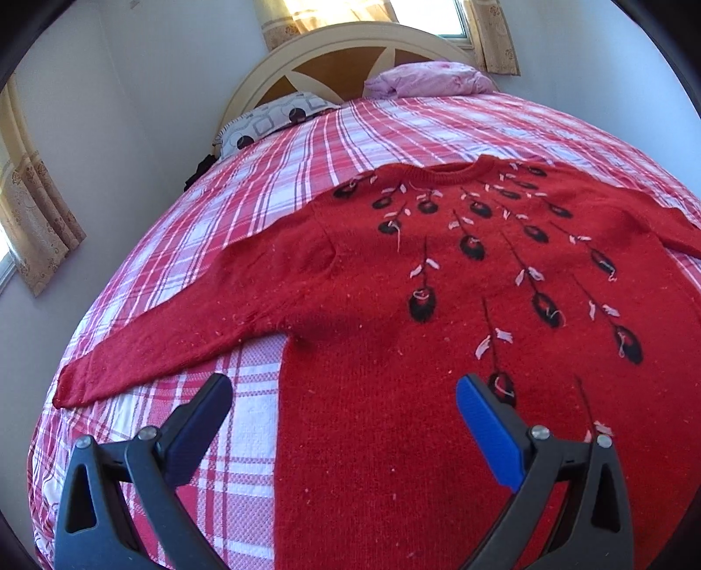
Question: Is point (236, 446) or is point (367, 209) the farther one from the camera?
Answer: point (367, 209)

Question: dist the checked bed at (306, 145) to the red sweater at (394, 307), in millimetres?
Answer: 637 millimeters

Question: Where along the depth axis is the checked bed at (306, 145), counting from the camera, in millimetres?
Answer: 636 millimeters

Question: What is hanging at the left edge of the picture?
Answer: A patterned beige curtain

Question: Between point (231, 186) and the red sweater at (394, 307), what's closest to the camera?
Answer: the red sweater at (394, 307)

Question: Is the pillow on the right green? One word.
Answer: Pink

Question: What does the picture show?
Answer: A red sweater with dark oval decorations is spread out on a bed with a red and white plaid cover, with gripper jaws in the foreground.

